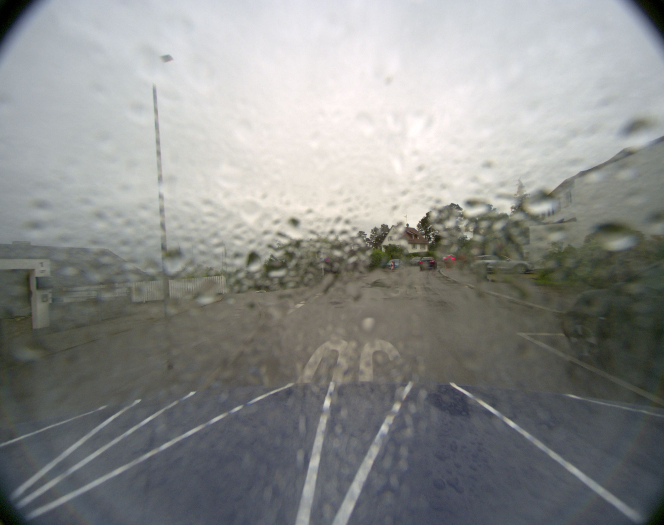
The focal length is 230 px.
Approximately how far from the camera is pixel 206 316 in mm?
7965

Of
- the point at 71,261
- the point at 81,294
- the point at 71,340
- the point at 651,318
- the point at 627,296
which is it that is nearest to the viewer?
the point at 651,318

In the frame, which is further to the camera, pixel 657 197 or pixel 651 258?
pixel 657 197

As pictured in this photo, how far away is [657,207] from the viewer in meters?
17.3

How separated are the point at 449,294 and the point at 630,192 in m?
20.4

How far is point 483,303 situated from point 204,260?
51.1ft

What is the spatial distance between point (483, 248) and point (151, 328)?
83.3 ft

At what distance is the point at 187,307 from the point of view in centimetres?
1007

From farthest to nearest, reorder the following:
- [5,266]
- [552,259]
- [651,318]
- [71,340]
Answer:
1. [552,259]
2. [5,266]
3. [71,340]
4. [651,318]

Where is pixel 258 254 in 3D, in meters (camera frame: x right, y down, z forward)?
(-24.93, -3.67, 77.48)

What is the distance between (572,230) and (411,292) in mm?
18747

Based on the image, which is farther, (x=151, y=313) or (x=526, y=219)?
(x=526, y=219)

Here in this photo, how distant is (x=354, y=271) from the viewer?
83.1 feet

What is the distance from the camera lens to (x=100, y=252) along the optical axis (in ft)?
58.3

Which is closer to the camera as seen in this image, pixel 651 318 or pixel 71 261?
pixel 651 318

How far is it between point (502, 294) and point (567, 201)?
2022cm

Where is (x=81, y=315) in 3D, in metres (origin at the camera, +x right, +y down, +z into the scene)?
(-8.21, 1.66, 7.61)

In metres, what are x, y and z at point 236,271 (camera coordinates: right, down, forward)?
(-12.16, 0.77, 29.37)

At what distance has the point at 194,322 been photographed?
7.10 m

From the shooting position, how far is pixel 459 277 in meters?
18.4

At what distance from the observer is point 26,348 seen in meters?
4.12

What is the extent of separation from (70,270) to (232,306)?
1294 cm

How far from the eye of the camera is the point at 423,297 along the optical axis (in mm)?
9950
